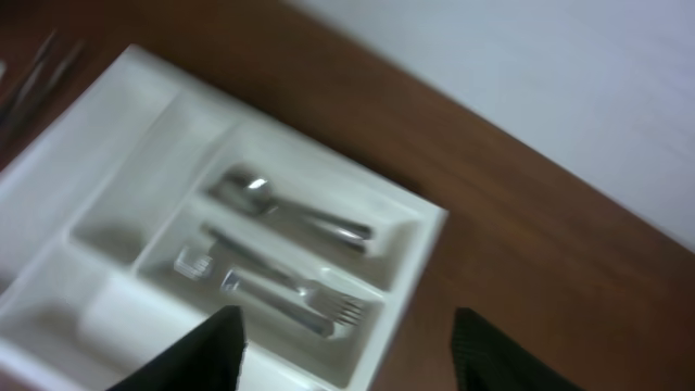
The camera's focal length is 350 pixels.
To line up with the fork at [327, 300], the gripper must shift left.
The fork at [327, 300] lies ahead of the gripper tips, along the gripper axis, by 24.3 cm.
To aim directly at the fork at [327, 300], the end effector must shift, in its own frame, down.
